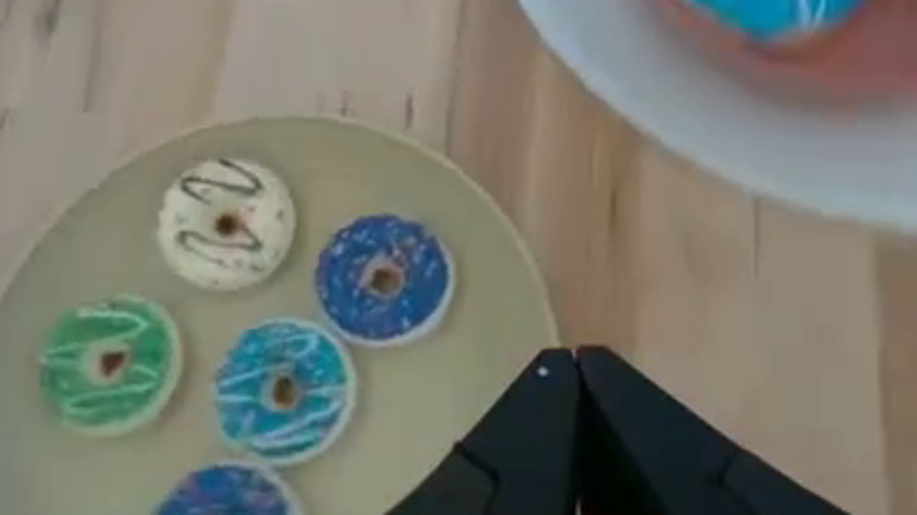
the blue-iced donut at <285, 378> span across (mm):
46
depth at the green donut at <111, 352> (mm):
278
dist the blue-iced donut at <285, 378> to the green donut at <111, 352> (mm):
62
